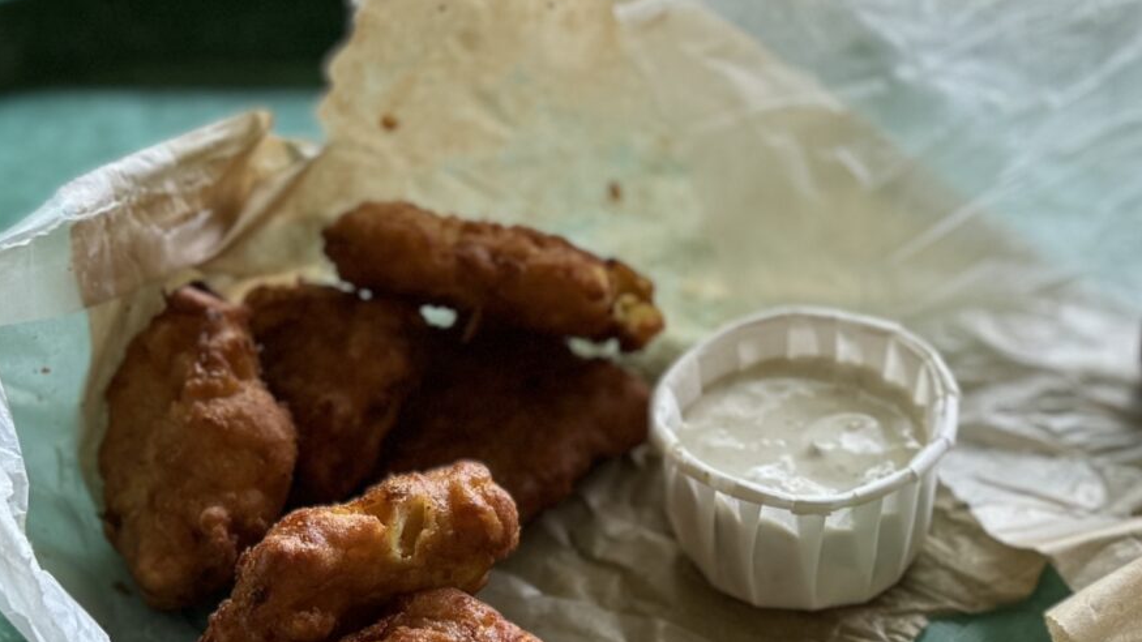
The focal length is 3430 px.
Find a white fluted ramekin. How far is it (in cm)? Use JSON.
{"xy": [805, 521], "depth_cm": 55.7}
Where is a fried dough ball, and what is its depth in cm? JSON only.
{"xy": [349, 574], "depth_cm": 53.7}
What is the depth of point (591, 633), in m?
0.568
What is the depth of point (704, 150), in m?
0.633
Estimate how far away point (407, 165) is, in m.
0.614
